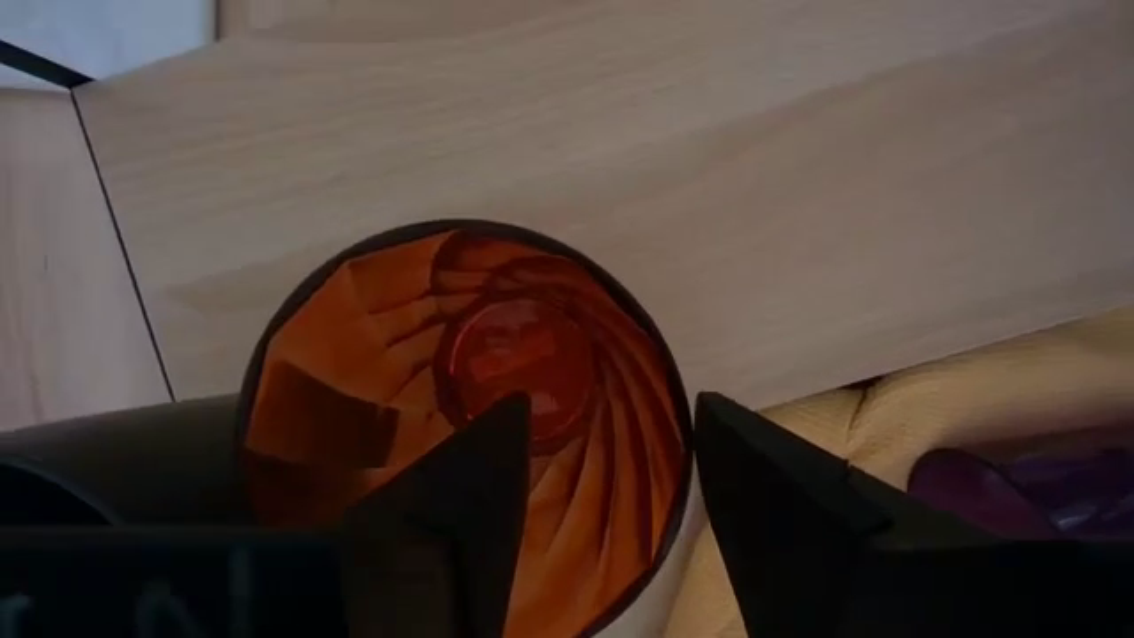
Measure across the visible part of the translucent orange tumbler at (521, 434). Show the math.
Real size ≈ 9.0 cm
Opposite edges: (275, 317), (680, 510)
Size in the image = √((680 − 275)² + (510 − 317)²) = 449 px
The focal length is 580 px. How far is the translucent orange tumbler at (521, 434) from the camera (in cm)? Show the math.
Depth = focal length × real size ÷ size in the image = 580 × 9.0 ÷ 449 = 11.6 cm
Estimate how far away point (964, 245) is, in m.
0.227
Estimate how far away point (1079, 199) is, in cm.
22.5
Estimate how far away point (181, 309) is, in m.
0.230
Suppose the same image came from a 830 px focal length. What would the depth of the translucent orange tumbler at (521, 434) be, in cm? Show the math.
Depth = focal length × real size ÷ size in the image = 830 × 9.0 ÷ 449 = 16.6 cm
